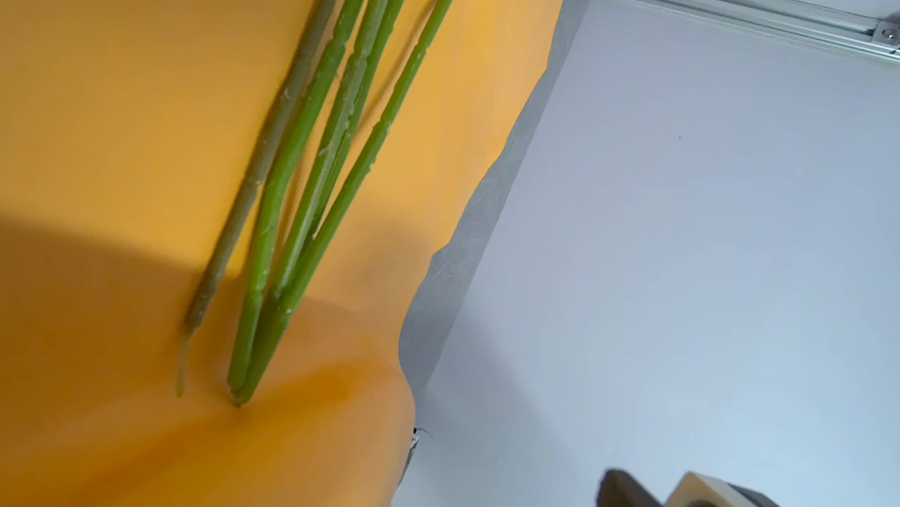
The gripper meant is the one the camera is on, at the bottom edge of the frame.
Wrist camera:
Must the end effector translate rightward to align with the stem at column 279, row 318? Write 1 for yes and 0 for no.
0

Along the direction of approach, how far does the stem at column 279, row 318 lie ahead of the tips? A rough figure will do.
7 cm.

